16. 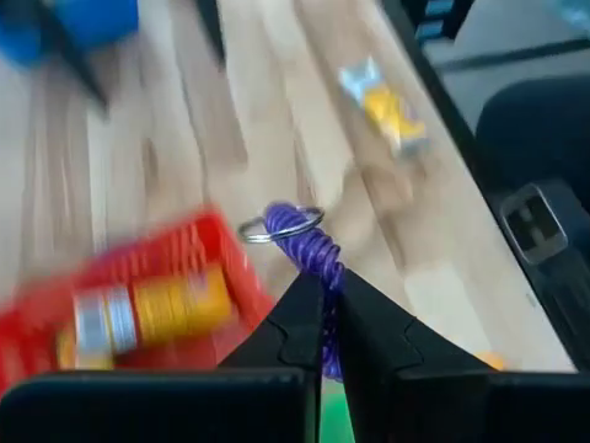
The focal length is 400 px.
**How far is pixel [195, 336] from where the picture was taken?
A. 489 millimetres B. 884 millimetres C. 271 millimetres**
C

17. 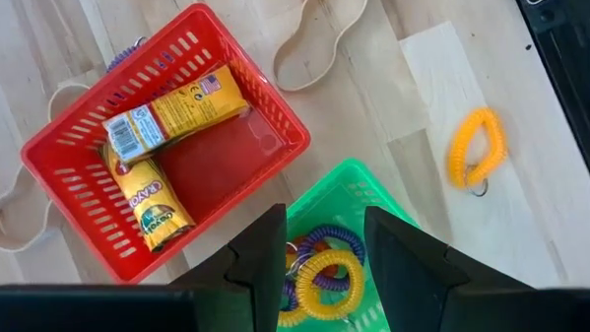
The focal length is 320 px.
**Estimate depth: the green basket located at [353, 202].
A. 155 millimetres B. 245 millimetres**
B

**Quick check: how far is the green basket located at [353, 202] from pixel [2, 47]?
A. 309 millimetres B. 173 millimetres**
A

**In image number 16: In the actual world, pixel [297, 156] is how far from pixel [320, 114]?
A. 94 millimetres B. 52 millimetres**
B

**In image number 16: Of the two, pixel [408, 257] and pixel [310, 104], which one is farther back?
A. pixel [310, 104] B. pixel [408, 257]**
A

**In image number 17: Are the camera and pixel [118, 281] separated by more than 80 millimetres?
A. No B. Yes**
B

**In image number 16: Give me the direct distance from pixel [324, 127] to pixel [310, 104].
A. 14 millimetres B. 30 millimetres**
B

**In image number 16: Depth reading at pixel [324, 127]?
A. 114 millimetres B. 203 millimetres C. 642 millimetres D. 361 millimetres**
D

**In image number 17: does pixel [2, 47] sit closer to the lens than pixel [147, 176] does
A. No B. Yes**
A

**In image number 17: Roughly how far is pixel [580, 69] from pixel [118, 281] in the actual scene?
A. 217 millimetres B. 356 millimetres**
B

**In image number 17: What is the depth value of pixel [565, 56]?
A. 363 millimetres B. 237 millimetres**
B

